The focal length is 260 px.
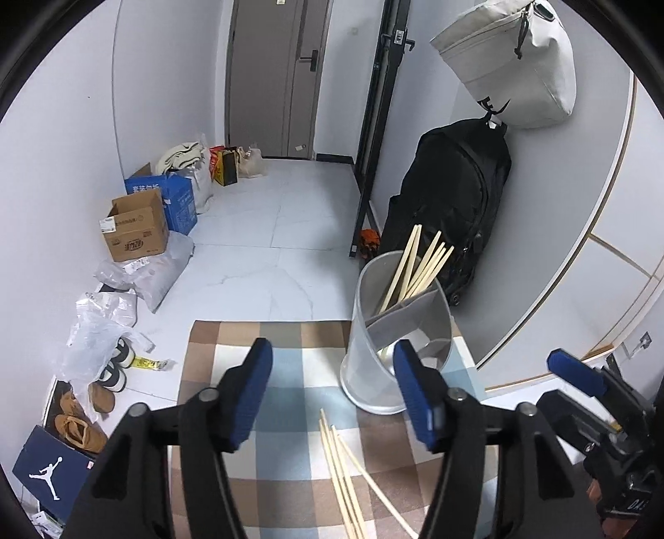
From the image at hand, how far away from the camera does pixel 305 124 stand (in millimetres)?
2020

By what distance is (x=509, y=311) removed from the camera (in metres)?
0.40

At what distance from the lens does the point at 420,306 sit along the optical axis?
26.8cm

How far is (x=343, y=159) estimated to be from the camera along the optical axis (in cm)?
225.5

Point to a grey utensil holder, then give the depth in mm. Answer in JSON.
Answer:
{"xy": [394, 332], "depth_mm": 270}

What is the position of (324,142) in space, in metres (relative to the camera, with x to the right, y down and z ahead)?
(-0.070, -1.328, 2.157)

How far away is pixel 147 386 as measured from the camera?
0.62m

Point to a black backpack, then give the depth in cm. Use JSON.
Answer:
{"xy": [448, 207], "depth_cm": 39.7}

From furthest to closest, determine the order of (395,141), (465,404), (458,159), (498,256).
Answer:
1. (395,141)
2. (498,256)
3. (458,159)
4. (465,404)

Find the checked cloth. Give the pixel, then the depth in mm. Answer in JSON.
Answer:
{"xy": [282, 373], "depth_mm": 329}

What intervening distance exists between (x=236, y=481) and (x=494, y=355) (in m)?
0.53

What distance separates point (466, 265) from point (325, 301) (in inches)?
24.94

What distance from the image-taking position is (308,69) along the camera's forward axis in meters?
1.62

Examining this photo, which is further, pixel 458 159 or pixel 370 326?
pixel 458 159

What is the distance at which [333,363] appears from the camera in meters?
0.35

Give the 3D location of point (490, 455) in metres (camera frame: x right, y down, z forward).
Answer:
(0.225, 0.245, 0.247)

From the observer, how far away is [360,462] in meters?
0.25

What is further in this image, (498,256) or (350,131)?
(350,131)

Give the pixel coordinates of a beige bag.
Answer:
(511, 62)

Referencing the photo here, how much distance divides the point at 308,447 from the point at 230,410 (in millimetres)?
249

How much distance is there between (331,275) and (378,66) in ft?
5.64
